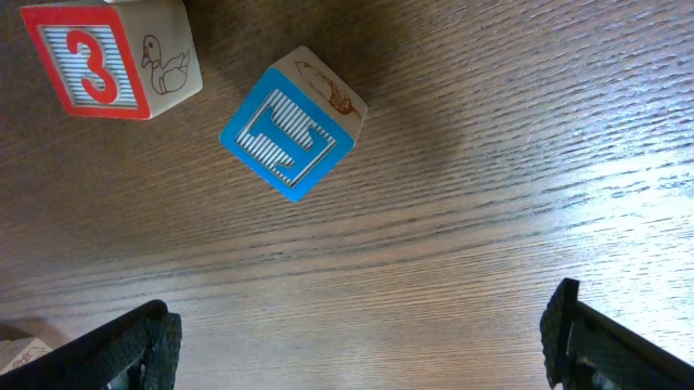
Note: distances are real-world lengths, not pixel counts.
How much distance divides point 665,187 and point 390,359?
14.8cm

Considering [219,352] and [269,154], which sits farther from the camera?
[219,352]

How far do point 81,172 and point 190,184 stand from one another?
0.06 metres

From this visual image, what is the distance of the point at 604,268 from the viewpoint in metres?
0.14

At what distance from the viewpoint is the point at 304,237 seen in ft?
0.52

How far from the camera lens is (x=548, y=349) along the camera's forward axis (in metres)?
0.09

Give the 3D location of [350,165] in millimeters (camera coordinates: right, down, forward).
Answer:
(3, -11, 135)

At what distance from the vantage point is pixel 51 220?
185 millimetres

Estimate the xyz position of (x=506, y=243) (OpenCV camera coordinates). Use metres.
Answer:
(0.065, 0.020, 0.141)

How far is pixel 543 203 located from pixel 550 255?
26 mm

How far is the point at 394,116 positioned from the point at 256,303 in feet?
0.42

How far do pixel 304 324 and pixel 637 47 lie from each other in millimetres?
181

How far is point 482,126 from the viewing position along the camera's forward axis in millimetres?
117

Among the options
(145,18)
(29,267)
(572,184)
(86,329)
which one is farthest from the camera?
(86,329)

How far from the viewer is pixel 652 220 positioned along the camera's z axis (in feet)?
0.41

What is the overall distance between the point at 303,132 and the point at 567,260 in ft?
0.39

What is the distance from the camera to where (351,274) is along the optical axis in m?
0.17

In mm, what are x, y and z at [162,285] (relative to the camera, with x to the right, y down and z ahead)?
(-103, 52, 198)

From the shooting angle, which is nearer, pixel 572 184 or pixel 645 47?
pixel 645 47

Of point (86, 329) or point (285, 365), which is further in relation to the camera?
point (86, 329)

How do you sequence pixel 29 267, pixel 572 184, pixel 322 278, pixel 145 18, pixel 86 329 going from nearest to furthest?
pixel 145 18
pixel 572 184
pixel 322 278
pixel 29 267
pixel 86 329

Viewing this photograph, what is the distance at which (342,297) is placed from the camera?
17.6 centimetres

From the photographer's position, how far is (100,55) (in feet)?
0.31
